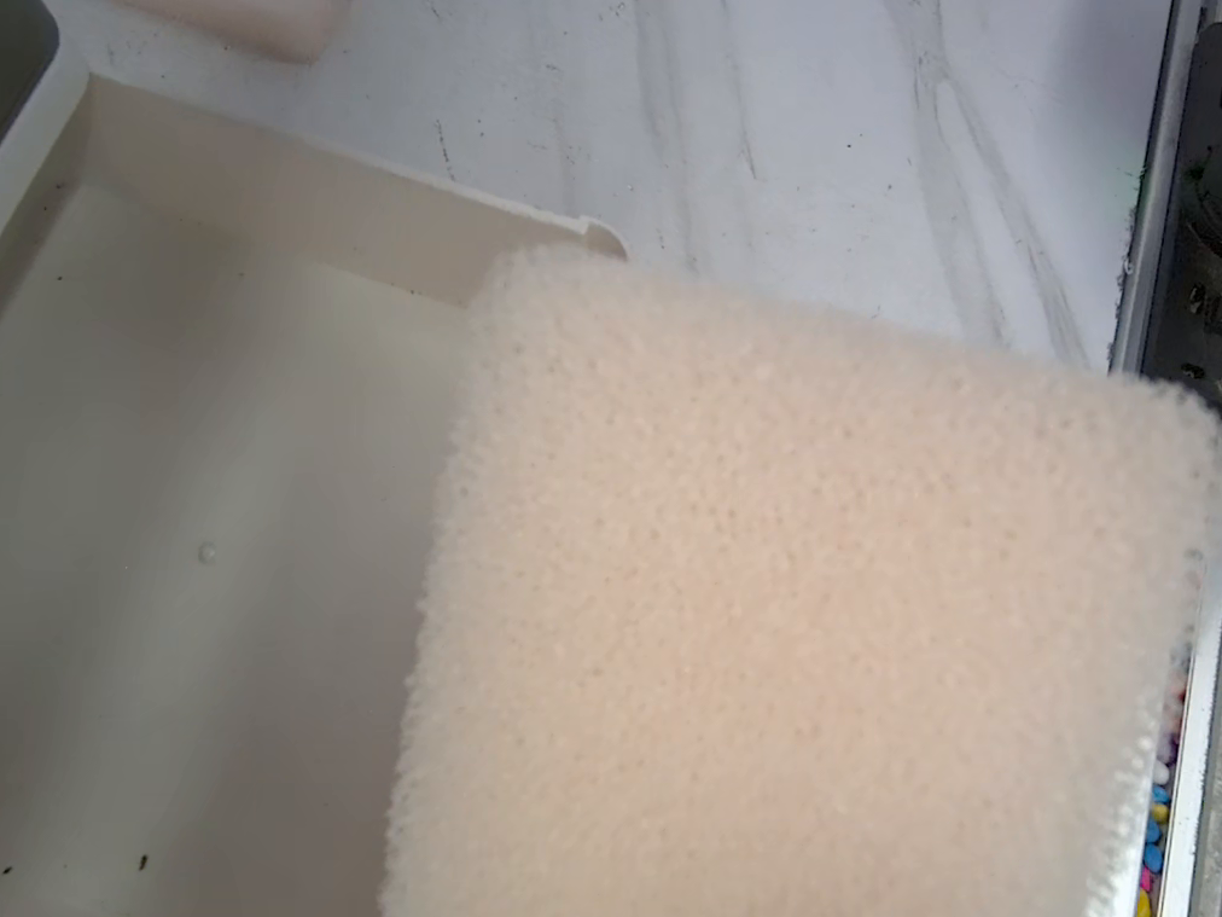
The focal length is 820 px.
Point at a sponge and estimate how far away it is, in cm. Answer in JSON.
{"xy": [790, 672], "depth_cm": 7.1}
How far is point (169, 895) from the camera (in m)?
0.21
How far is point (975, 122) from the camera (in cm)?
39.2
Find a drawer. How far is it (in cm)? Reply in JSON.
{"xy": [310, 164], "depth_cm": 21.9}
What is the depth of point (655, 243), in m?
0.36
